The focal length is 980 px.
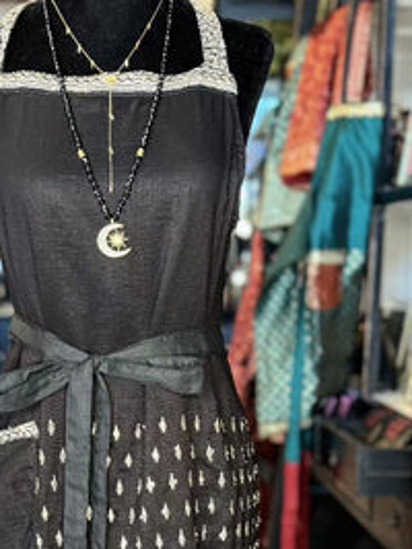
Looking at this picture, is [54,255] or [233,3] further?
[233,3]

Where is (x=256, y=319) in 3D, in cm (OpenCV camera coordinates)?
(13, 12, 250)

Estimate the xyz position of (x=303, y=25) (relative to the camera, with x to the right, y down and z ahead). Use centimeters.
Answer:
(27, -69, 296)

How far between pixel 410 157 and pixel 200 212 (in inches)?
54.2

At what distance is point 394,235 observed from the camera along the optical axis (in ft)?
8.44

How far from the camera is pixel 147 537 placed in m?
1.05

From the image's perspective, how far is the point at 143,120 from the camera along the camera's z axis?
3.66 feet

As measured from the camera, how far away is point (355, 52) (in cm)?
240

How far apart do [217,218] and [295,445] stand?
53.3 inches

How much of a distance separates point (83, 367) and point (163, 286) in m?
0.13

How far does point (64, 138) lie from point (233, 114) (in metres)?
0.20

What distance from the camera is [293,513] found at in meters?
2.40

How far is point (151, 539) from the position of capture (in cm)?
105

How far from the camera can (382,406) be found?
2.40m

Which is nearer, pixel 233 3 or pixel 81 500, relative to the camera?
pixel 81 500

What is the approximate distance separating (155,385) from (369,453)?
3.82 ft

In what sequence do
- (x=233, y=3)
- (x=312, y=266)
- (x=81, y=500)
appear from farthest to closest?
(x=233, y=3)
(x=312, y=266)
(x=81, y=500)

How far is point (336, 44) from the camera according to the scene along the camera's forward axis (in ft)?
8.31

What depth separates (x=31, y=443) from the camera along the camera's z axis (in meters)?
1.07

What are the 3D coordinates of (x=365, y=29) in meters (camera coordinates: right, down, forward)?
(0.36, -0.54, 2.39)

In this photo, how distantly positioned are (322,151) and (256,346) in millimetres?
491

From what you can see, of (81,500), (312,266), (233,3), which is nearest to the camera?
(81,500)

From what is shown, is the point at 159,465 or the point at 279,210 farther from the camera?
the point at 279,210
